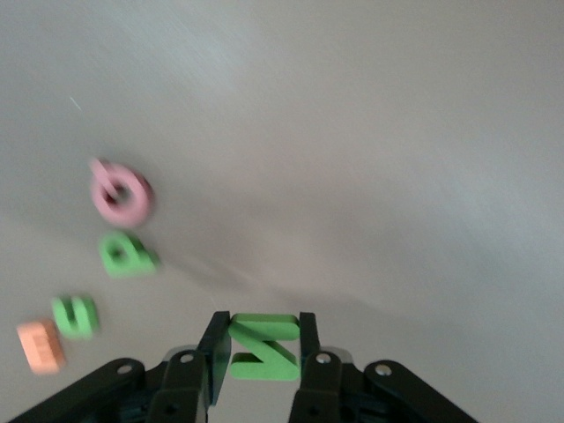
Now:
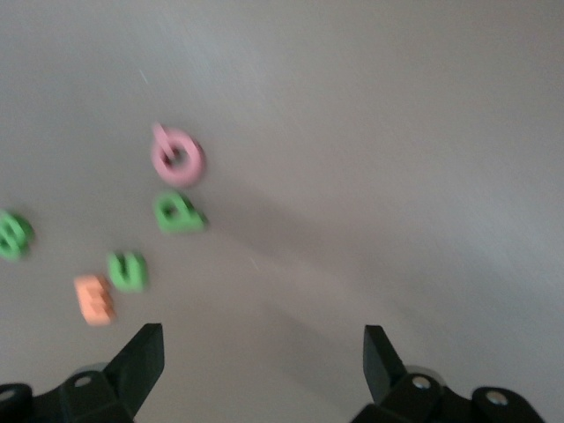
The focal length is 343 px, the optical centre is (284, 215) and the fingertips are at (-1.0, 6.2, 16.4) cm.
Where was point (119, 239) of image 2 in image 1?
[63, 283]
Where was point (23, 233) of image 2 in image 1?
out of view
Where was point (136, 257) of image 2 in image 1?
[83, 301]
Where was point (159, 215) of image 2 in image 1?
[105, 257]
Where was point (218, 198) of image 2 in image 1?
[170, 237]
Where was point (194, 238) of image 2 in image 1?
[146, 278]
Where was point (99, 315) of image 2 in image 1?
[46, 362]
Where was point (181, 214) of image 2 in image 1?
[129, 257]
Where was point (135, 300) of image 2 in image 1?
[86, 344]
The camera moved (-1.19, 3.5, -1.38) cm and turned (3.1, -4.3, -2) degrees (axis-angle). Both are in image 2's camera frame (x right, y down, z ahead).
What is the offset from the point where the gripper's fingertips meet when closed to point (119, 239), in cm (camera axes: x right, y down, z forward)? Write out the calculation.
Same point in image 1: (63, 283)
Lens distortion: small
Without the rotation = (63, 283) rotated by (-3.1, 4.3, 2) degrees = (93, 292)
Parallax in y = 292 - 239 = 53 px
Pixels from centre = 292 - 215 = 77 px
Depth = (focal length * move down - pixels from centre * move ahead) / parallax = (343 * 3.5 - 77 * (-1.38)) / 53 = (1200.5 - (-106.26)) / 53 = 1306.76 / 53 = 24.7 cm
Right of the camera = (x - centre x) * depth / focal length = (119 - 284) * 24.7 / 343 = -11.9 cm
Down from the camera = (y - centre y) * depth / focal length = (239 - 215) * 24.7 / 343 = 1.7 cm
Offset = (right, down, depth) - fingertips = (-11.9, 1.7, 24.7) - (-1.0, 6.2, 16.4) = (-10.9, -4.5, 8.3) cm
If I closed now, would that point be between the fingertips? no
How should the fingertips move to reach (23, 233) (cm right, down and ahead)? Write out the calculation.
Same point in image 1: out of view, so can't triangulate
Depth: about 25.0 cm
Right of the camera: about -19.3 cm
Down from the camera: about 1.4 cm
Offset = (right, down, depth) - fingertips = (-19.3, 1.4, 25.0) - (-1.0, 6.2, 16.4) = (-18.3, -4.8, 8.6) cm
If I closed now, would that point be between the fingertips? no
